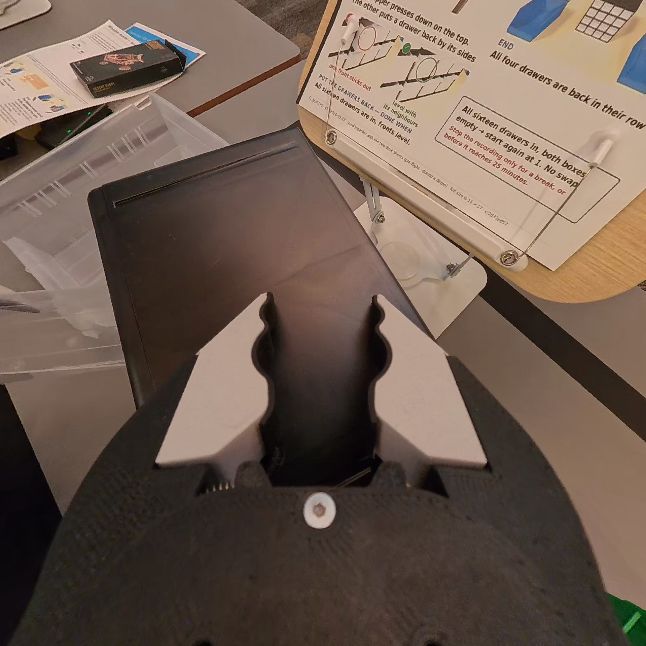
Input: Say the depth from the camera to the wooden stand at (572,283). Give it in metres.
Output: 0.209 meters
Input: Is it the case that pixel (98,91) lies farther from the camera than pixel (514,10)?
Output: Yep
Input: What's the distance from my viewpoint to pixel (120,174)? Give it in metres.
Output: 0.424 meters
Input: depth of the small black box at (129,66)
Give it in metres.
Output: 0.517 meters
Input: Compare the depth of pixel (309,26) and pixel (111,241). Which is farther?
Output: Pixel (309,26)
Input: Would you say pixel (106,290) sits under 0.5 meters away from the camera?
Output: Yep
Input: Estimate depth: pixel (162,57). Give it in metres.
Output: 0.536 meters
